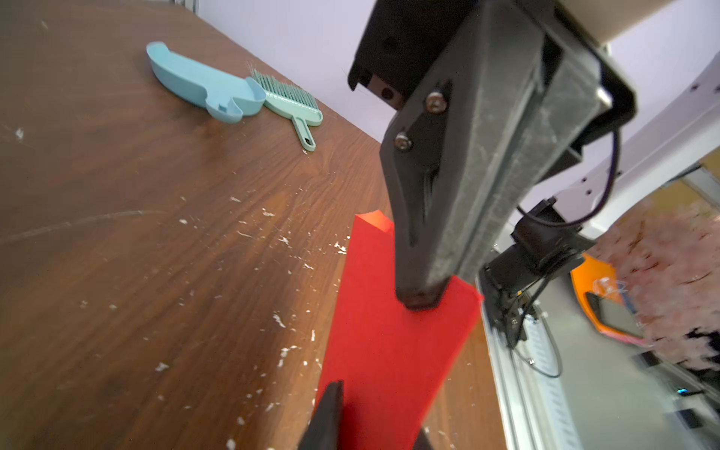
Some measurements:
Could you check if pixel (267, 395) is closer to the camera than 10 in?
yes
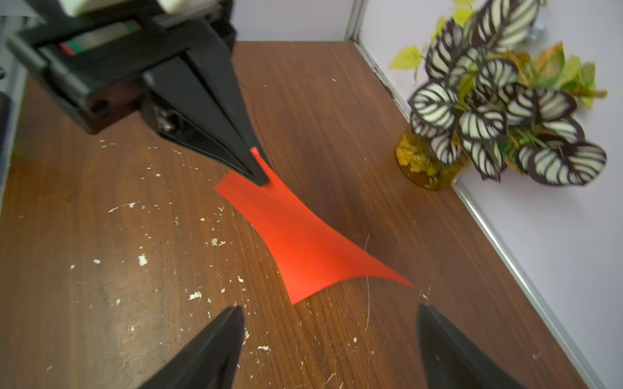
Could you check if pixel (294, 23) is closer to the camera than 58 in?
yes
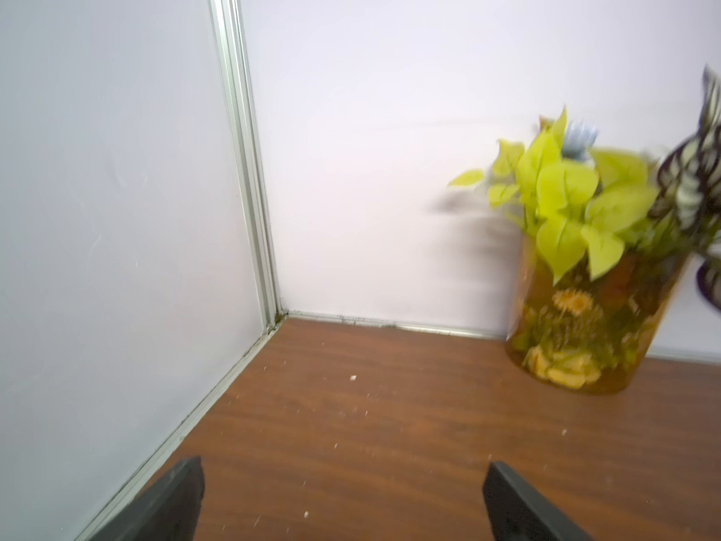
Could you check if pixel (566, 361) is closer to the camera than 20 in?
yes
